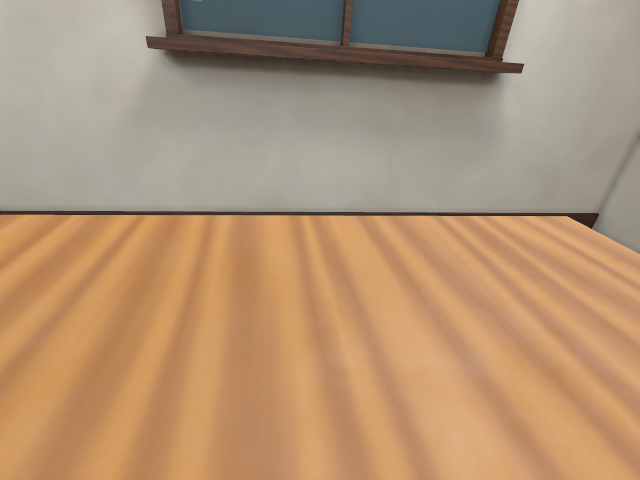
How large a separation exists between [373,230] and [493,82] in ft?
5.76

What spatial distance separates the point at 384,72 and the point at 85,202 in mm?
1675

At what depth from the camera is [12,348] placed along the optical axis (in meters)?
0.14

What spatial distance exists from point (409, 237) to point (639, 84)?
92.06 inches

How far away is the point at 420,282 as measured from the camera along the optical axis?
0.682 feet

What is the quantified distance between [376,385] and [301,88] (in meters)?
1.58

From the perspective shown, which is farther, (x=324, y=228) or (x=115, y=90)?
(x=115, y=90)

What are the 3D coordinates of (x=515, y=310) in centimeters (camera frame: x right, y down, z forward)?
(11.8, 4.3, 18.8)

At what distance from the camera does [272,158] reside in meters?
1.65

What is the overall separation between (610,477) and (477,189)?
6.572 feet

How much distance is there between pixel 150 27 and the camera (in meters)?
1.32

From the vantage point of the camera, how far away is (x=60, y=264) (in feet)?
0.67

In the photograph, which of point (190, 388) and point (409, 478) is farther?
point (190, 388)

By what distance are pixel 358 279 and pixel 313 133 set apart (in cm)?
151.9

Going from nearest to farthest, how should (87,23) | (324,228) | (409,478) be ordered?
(409,478) < (324,228) < (87,23)

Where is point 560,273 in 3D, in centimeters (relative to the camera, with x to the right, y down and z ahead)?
(17.6, 2.4, 22.8)

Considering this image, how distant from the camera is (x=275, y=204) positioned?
1.78m

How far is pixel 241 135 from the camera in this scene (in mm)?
1574

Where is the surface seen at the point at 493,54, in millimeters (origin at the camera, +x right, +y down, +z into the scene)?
(816, -873, 1465)

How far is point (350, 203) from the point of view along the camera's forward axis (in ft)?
6.00

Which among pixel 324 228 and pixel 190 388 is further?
pixel 324 228

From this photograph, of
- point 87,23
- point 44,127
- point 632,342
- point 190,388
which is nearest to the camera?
point 190,388

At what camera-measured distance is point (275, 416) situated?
123mm
